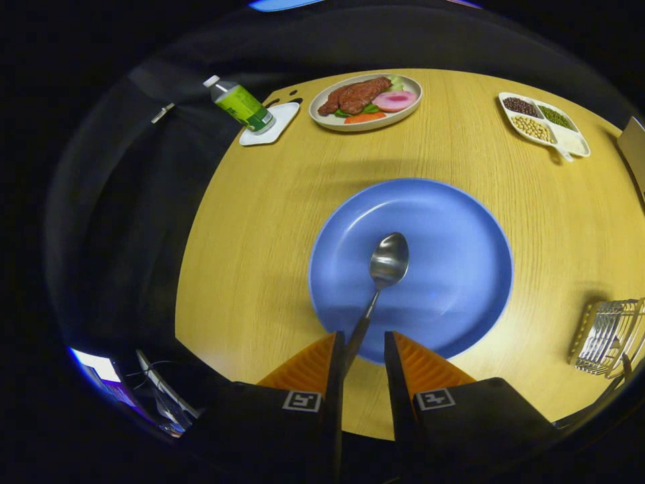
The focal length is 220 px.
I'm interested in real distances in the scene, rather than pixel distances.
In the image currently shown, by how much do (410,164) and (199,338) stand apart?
478mm

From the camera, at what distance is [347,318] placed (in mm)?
207

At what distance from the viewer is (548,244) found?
14.1 centimetres

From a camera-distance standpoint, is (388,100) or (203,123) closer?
(388,100)

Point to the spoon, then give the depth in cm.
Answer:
[387, 269], 20.1 cm

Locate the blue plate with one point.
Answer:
(459, 221)

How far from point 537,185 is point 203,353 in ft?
1.967

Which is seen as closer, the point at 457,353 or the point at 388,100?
the point at 457,353

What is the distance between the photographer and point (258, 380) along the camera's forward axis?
0.822ft

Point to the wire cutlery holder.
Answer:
[611, 335]

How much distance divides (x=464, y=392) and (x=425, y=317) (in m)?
0.136

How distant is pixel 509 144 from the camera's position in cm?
18.8

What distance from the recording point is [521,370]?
115 mm

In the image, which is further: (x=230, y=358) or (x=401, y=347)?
(x=230, y=358)

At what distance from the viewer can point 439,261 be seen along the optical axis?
19.0cm

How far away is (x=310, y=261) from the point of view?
22.3cm

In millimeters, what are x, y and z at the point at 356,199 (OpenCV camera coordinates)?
(34, -51, 226)

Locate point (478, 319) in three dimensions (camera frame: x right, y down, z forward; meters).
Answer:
(0.136, 0.080, 0.149)

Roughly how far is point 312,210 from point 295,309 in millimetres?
145

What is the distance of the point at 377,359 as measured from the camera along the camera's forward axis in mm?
167
